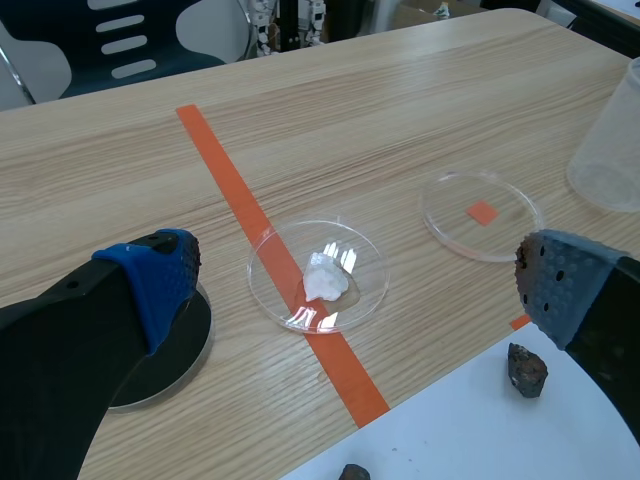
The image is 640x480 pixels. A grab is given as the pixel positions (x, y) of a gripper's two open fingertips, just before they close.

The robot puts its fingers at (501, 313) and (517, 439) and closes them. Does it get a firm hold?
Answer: Yes

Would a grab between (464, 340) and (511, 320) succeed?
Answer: No

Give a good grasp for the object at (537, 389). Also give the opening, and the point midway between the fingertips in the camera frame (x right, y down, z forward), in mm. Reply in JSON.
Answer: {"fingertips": [[480, 391], [553, 357]], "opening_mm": 52, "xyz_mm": [109, 71, 218]}

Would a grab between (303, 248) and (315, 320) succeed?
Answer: Yes

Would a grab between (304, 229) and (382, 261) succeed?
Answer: No

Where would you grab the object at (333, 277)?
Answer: [[287, 280], [362, 281]]

